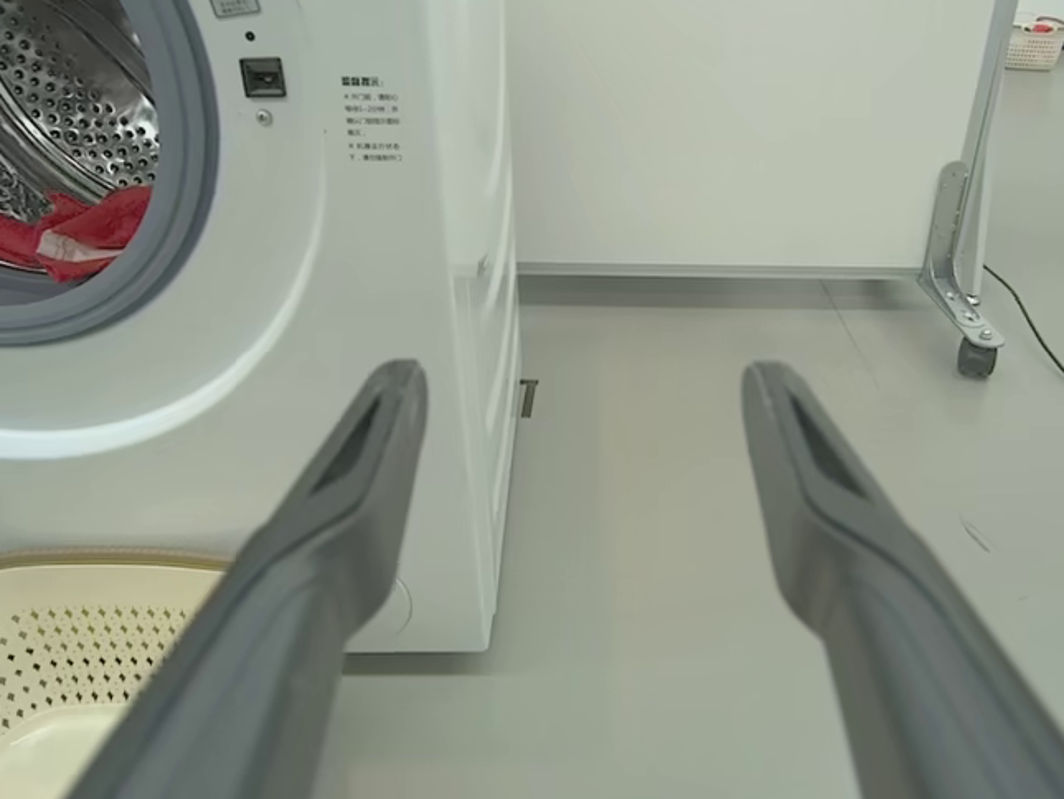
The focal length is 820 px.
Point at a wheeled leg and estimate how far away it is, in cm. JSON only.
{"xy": [944, 231], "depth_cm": 108.4}
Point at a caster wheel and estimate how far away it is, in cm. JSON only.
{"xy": [974, 359], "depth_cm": 99.2}
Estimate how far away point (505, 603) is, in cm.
68.8
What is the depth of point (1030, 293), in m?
1.197
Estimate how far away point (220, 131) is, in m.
0.436
